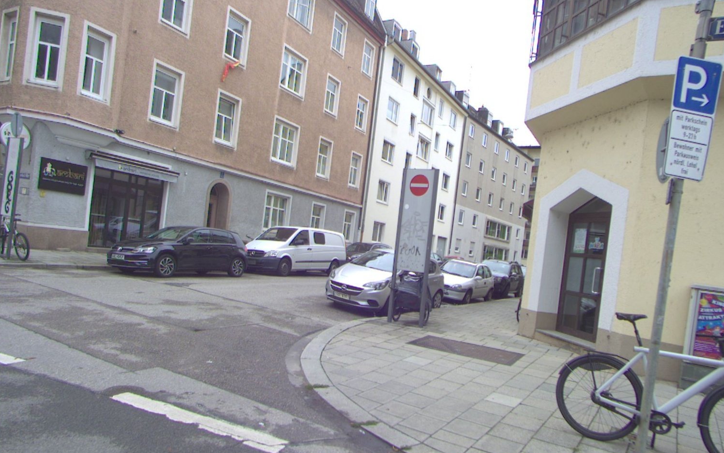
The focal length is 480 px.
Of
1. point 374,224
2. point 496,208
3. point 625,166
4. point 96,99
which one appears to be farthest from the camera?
point 496,208

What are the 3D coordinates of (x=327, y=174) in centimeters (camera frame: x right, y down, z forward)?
(-198, -284, 2728)

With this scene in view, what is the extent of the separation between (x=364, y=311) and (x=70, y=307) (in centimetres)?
594

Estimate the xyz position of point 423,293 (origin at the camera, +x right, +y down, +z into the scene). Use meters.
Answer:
(1.21, 1.27, 9.28)

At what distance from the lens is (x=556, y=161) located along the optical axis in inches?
349

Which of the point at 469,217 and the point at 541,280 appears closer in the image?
the point at 541,280

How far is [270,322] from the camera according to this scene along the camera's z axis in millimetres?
8265

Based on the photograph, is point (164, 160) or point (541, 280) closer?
point (541, 280)

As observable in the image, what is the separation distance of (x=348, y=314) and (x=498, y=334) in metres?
3.21

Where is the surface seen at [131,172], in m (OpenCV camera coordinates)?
(-7.96, -1.76, 16.56)

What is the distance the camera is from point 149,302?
865cm

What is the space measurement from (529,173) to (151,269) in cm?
5698

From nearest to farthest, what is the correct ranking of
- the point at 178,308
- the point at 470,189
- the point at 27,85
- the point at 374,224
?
the point at 178,308
the point at 27,85
the point at 374,224
the point at 470,189

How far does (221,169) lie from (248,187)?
72.1 inches

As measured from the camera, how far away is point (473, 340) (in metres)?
8.02

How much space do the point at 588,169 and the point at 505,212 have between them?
49718 millimetres

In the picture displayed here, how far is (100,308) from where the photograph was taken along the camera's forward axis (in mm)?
7535

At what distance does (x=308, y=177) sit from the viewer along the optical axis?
25605 millimetres

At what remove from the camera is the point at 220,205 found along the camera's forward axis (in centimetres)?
2113

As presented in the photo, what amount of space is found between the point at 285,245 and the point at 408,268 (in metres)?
8.81

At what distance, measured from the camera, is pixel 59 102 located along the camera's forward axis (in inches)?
567

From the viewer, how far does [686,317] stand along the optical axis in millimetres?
6444

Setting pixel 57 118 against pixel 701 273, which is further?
pixel 57 118
